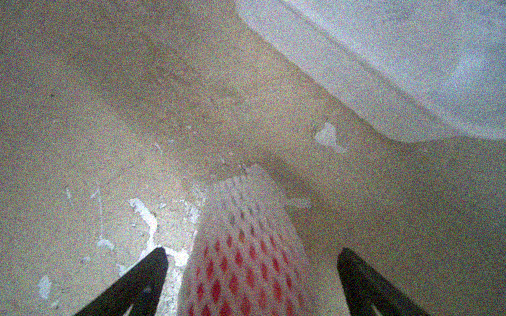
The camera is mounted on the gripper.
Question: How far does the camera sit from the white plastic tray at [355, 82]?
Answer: Approx. 12.4 centimeters

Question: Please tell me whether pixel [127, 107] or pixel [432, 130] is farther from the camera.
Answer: Pixel [127, 107]

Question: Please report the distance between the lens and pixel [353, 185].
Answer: Approx. 15.6 centimeters

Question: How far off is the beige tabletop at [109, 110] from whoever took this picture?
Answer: Approx. 16.9 centimeters

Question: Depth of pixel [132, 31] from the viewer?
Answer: Approx. 17.9 centimeters

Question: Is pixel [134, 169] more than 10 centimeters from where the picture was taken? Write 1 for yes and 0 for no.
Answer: 1

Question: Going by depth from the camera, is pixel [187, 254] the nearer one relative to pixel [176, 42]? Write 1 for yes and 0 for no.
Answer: 1

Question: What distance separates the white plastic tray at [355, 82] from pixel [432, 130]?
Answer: Approx. 5.5 centimeters

